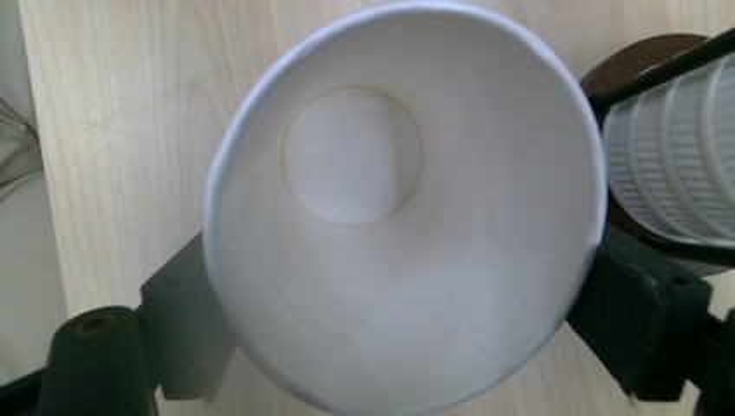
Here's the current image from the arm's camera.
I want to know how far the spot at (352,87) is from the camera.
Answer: 6.3 in
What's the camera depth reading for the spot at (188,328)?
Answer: 2.5 in
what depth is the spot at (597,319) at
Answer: 3.0 in
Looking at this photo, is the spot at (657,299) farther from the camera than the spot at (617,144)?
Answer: No
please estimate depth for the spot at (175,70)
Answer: 6.5 in
